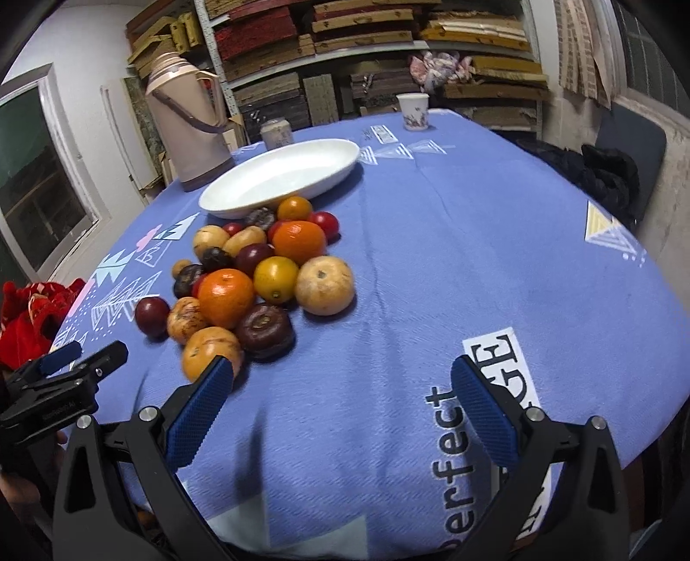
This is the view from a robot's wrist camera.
Listing them left to right as the camera sees them, which should I name first, the small jar near (276, 131) or the paper cup near (413, 104)? The small jar.
If someone viewed this photo upside down, would the pale tan round fruit near (324, 289) look lower than the paper cup near (413, 104) to them? No.
Which side of the small jar near (276, 131), right or left in the camera view, faces away from the paper cup near (413, 104)? Left.
If the camera's near clipping plane were pushed steadily outward, which of the pale tan round fruit near (324, 289) or the small jar near (276, 131) would get clipped first? The pale tan round fruit.
